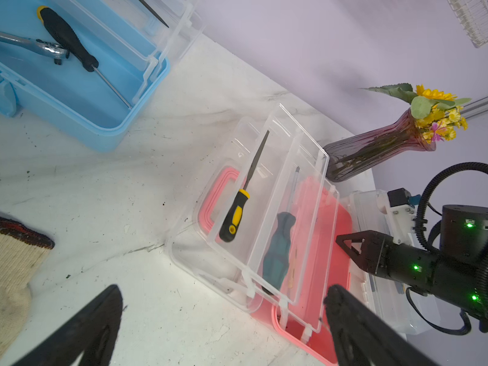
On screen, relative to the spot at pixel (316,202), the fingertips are lower.
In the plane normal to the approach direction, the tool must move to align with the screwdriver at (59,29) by 232 millimetres left and 134 millimetres up.
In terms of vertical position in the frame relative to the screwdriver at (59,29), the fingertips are further down.
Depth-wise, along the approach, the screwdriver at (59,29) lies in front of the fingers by 277 millimetres.
